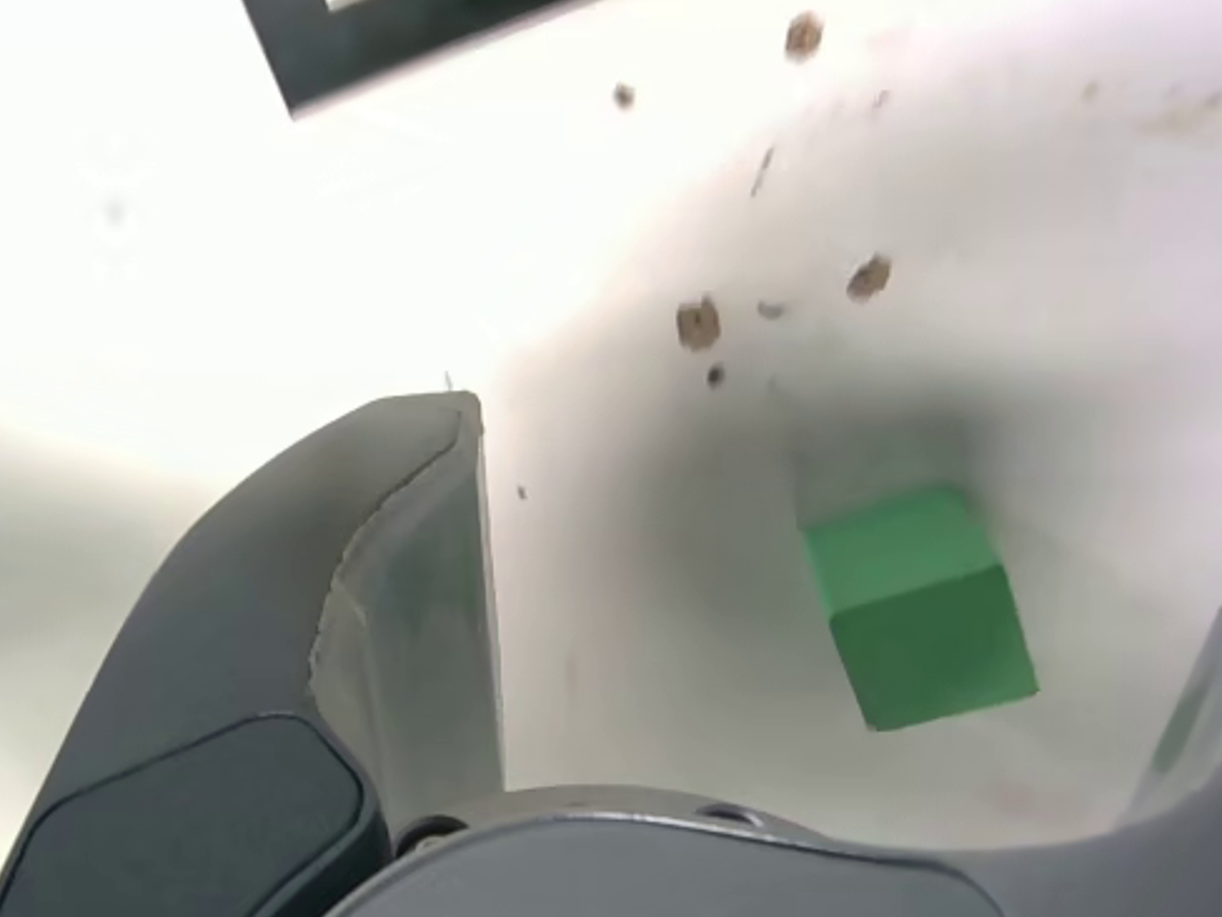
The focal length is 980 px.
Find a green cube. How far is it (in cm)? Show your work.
Position in the image: (912, 577)
Edges: (889, 498), (950, 713)
Span in pixels = sqrt((950 - 889)**2 + (713 - 498)**2) = 223 px
Physical span ~ 5.5 cm
Distance from the camera = focal length * physical span / span in pixels = 980 * 5.5 / 223 = 24.2 cm
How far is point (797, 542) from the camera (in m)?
0.26
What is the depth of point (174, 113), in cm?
22.9
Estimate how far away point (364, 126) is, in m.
0.23
